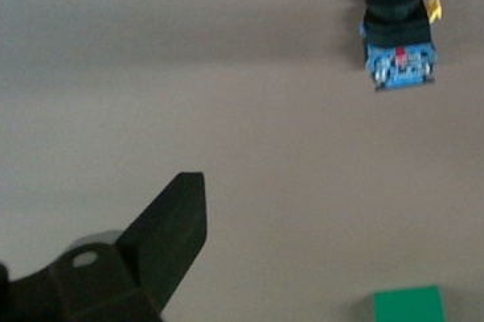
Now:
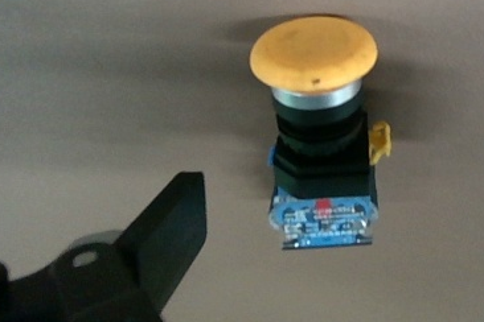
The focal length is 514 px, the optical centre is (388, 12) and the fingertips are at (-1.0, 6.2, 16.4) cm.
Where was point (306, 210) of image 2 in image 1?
[389, 58]
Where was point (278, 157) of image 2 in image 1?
[367, 23]
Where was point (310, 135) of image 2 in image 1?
[388, 2]
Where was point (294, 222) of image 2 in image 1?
[382, 68]
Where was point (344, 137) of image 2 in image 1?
[410, 3]
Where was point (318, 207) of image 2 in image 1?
[397, 55]
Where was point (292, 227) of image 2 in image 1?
[381, 73]
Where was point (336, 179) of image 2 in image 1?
[407, 32]
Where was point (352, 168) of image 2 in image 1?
[417, 23]
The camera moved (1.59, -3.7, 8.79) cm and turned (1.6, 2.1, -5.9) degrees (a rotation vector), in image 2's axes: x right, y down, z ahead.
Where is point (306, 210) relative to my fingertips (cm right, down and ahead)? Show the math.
Match in image 1: (389, 58)
Lens distortion: small
With the camera's turn undone = (389, 58) rotated by (-1.6, -2.1, 5.9) degrees = (365, 71)
Parallax in y = 71 - 210 = -139 px
Pixels from centre = 71 - 12 = 59 px
Depth = (focal length × move down - pixels from centre × move ahead) / parallax = (514 × (-3.7) - 59 × 8.79) / (-139) = (-1901.8 - 518.61) / (-139) = -2420.41 / (-139) = 17.4 cm
Right of the camera = (x - centre x) × depth / focal length = (306 - 388) × 17.4 / 514 = -2.8 cm
Down from the camera = (y - centre y) × depth / focal length = (210 - 12) × 17.4 / 514 = 6.7 cm
Offset = (right, down, depth) - fingertips = (-2.8, 6.7, 17.4) - (-1.0, 6.2, 16.4) = (-1.8, 0.5, 1.0) cm
Would closing now pinch that exact spot? maybe
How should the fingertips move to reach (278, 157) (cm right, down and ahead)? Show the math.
Match in image 1: (367, 23)
Lens distortion: small
With the camera's turn undone = (367, 23) rotated by (-1.6, -2.1, 5.9) degrees = (346, 34)
Parallax in y = 34 - 157 = -123 px
Pixels from centre = 34 - 12 = 22 px
Depth = (focal length × move down - pixels from centre × move ahead) / parallax = (514 × (-3.7) - 22 × 8.79) / (-123) = (-1901.8 - 193.38) / (-123) = -2095.18 / (-123) = 17.0 cm
Right of the camera = (x - centre x) × depth / focal length = (278 - 388) × 17.0 / 514 = -3.6 cm
Down from the camera = (y - centre y) × depth / focal length = (157 - 12) × 17.0 / 514 = 4.8 cm
Offset = (right, down, depth) - fingertips = (-3.6, 4.8, 17.0) - (-1.0, 6.2, 16.4) = (-2.6, -1.4, 0.6) cm
Would closing now pinch that exact spot? maybe
